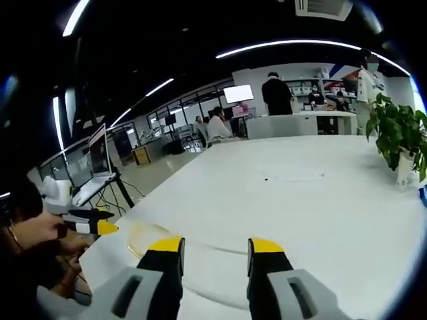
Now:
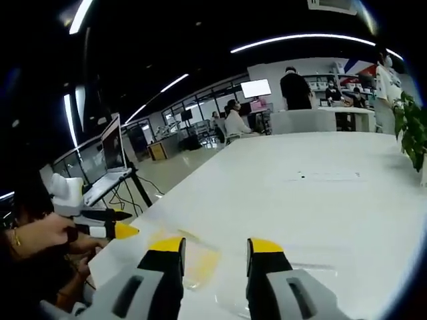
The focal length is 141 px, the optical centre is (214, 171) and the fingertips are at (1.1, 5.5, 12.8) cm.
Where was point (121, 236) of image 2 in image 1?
[103, 232]
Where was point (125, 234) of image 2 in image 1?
[106, 230]
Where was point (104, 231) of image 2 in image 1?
[88, 228]
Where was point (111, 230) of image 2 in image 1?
[94, 227]
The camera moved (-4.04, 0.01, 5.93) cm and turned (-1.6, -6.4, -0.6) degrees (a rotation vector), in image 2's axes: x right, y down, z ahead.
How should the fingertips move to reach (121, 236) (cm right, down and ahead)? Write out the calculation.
Match in image 1: (103, 232)
Lens distortion: too large to triangulate
Estimated depth ≈ 19.3 cm
Right of the camera ≈ -16.9 cm
Down from the camera ≈ 11.8 cm
Offset = (right, down, depth) - fingertips = (-16.9, 11.8, 19.3) - (1.1, 5.5, 12.8) = (-18.0, 6.3, 6.5) cm
Would closing now pinch that exact spot? no
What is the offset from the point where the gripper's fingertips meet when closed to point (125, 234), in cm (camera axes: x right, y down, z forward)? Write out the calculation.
Match in image 1: (106, 230)
Lens distortion: too large to triangulate
Estimated depth ≈ 19.9 cm
Right of the camera ≈ -16.3 cm
Down from the camera ≈ 11.5 cm
Offset = (right, down, depth) - fingertips = (-16.3, 11.5, 19.9) - (1.1, 5.5, 12.8) = (-17.4, 6.0, 7.1) cm
Would closing now pinch that exact spot? no
